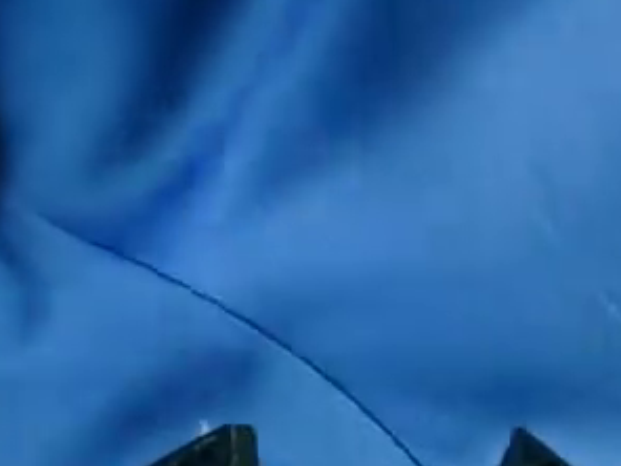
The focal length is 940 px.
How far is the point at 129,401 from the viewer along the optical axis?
17.0 cm

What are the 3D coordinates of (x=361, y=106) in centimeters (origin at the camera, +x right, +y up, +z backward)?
(0.9, 2.1, -16.1)

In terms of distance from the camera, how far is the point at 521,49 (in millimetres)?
162

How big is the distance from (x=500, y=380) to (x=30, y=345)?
0.281ft

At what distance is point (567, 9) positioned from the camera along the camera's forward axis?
0.161 meters

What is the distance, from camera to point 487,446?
7.00 inches

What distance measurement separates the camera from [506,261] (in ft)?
0.564

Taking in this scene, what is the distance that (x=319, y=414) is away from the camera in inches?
6.88

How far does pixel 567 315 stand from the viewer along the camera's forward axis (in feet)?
0.574

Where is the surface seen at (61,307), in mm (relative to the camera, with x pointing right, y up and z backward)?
(-43, -13, -162)

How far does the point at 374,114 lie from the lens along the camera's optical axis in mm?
162

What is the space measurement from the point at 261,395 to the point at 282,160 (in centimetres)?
4.4

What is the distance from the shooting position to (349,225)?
166 mm

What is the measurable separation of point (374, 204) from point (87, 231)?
4.9 cm

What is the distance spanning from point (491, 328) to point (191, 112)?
2.65 inches

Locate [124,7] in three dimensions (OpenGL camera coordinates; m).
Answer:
(-0.029, 0.035, -0.153)
